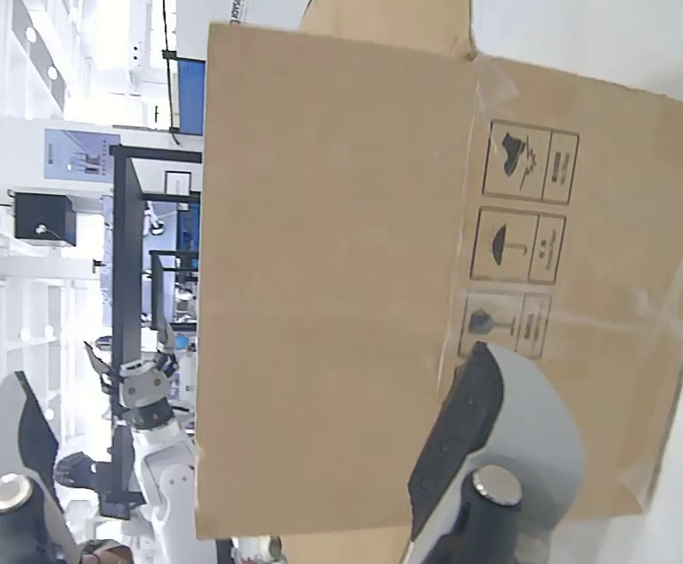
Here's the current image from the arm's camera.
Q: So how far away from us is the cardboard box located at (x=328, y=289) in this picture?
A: approx. 19.6 cm
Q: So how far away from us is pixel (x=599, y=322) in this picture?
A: approx. 25.6 cm
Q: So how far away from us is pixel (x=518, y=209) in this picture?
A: approx. 23.0 cm
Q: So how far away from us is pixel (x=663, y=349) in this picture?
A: approx. 27.2 cm
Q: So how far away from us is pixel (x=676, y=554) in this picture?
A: approx. 26.0 cm
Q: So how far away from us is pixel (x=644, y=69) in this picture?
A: approx. 30.9 cm
